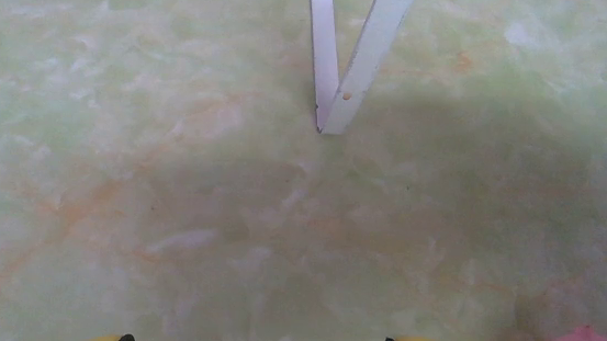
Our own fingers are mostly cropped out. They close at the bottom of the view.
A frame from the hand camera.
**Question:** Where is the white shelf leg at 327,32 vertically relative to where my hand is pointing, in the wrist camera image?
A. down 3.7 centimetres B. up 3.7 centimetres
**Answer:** B

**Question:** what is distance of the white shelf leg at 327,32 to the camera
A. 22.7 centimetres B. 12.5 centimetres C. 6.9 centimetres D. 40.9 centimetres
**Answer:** A

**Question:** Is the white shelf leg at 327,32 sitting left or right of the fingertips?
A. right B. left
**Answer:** A

